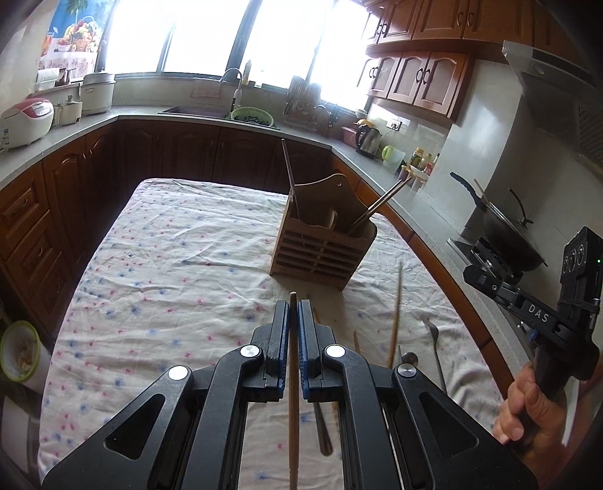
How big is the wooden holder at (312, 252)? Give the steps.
Actual size ≈ 19.0 cm
Opposite edges: (314, 282), (342, 174)
Size in pixels = √((342 - 314)² + (282 - 174)²) = 112 px
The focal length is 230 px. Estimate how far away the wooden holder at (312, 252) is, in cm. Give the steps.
Distance = focal length · actual size / size in pixels = 230 · 19.0 / 112 = 39.0 cm
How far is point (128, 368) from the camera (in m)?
0.197
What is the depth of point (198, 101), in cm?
147.4
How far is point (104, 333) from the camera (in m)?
0.214
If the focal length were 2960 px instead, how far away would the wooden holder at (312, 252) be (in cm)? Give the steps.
Distance = focal length · actual size / size in pixels = 2960 · 19.0 / 112 = 502.1 cm
